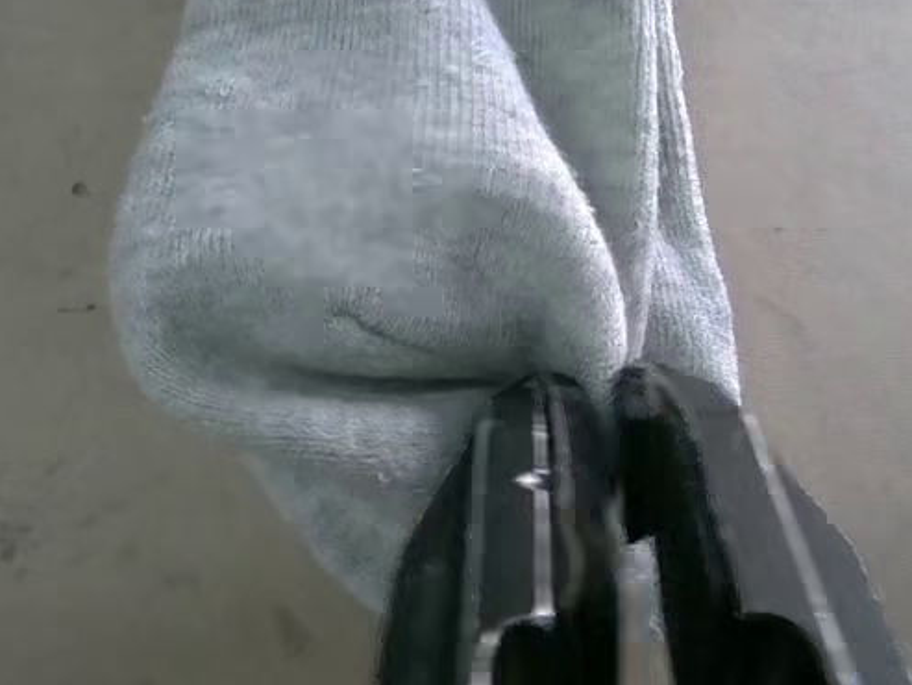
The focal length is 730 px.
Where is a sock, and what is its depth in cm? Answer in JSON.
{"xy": [413, 187], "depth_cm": 9.0}
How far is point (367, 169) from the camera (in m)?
0.091
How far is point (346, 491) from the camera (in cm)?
8.9
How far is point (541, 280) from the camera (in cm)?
9.2
